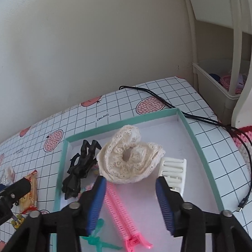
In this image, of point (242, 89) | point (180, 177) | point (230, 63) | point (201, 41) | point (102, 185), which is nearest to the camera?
point (102, 185)

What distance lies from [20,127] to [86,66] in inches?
16.53

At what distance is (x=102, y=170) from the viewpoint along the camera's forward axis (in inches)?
6.69

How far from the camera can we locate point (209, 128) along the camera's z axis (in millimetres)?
223

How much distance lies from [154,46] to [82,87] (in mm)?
271

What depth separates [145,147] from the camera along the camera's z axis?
173 mm

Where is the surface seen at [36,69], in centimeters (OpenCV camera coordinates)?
(-29.7, -20.1, 36.9)

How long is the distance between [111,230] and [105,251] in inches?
1.37

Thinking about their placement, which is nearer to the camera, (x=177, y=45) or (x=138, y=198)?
(x=138, y=198)

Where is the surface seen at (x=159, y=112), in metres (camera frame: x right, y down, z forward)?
(0.060, -0.024, 0.245)

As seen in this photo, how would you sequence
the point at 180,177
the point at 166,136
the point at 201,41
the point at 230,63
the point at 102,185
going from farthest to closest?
1. the point at 230,63
2. the point at 201,41
3. the point at 166,136
4. the point at 180,177
5. the point at 102,185

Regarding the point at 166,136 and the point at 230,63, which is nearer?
the point at 166,136

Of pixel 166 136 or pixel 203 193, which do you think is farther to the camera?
pixel 166 136

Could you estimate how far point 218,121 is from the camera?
0.215m

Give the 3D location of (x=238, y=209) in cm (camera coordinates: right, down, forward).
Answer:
(15.5, 10.7, 11.6)

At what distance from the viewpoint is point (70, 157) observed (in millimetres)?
258

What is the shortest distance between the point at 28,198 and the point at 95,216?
225 millimetres

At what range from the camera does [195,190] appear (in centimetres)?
15.8

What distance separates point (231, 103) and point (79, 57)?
0.436 metres

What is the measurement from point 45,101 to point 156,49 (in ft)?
1.390

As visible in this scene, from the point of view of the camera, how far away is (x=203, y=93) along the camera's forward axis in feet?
1.355

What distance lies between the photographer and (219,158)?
181 mm

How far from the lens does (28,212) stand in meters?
0.183
